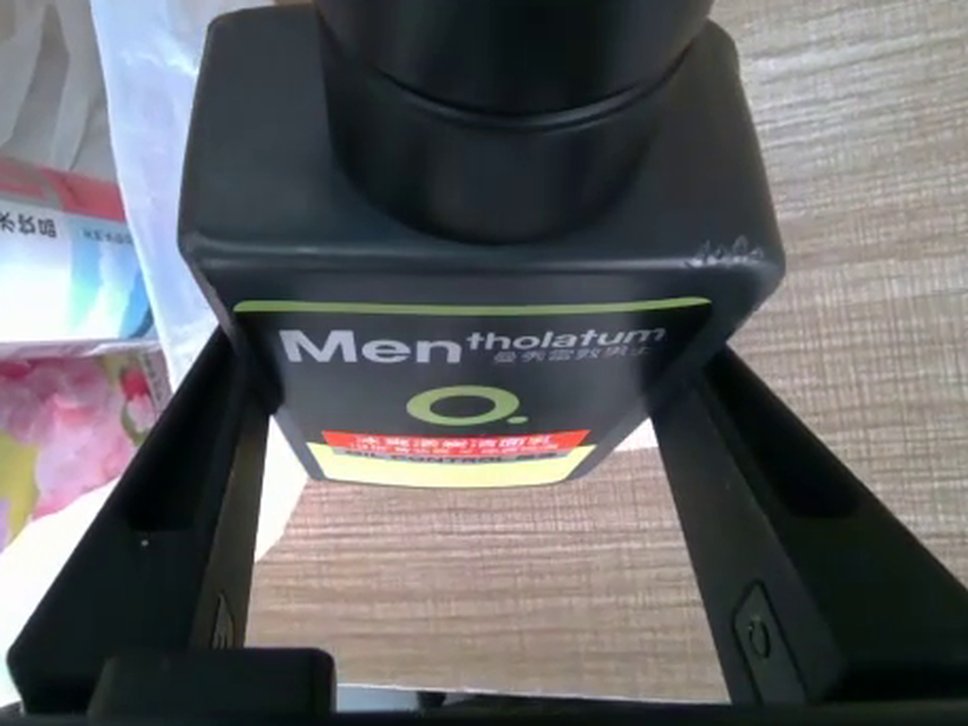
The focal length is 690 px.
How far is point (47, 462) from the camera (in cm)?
22.1
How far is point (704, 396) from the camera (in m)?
0.098
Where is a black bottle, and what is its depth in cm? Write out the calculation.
Position in the image: (484, 246)
Edge pixels: (181, 229), (776, 229)
Apparent span = 776 - 181 = 595 px
Actual span ~ 6.2 cm
Depth = focal length * actual span / apparent span = 690 * 6.2 / 595 = 7.2 cm
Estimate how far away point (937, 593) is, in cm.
6.9
